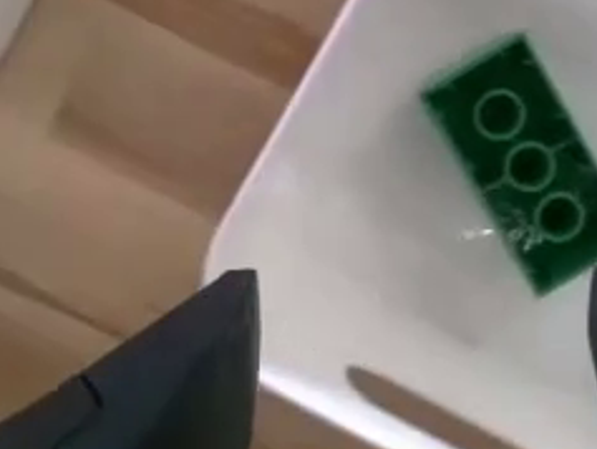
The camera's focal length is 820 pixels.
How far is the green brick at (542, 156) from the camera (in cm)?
21.9
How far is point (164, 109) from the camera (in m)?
0.242
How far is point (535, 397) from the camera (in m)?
0.257
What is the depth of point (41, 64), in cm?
23.9
